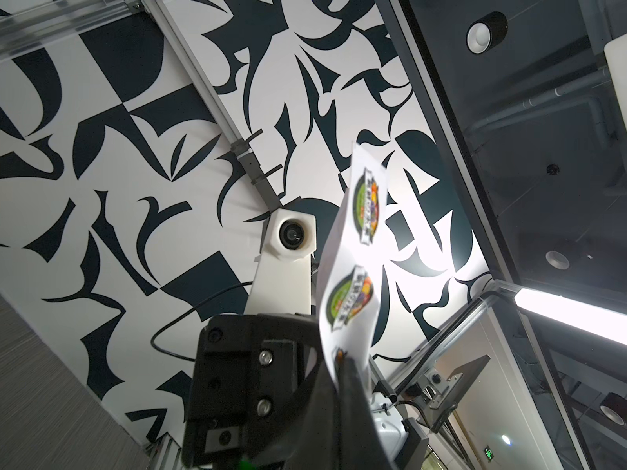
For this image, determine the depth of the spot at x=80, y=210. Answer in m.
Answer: 0.543 metres
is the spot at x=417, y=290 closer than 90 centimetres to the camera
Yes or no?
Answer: Yes
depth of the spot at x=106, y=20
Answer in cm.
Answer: 52.4 centimetres
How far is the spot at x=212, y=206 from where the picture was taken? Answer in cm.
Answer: 59.8 centimetres
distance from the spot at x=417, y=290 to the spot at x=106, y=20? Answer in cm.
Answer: 89.5 centimetres
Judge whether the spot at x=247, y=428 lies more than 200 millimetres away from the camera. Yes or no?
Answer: No
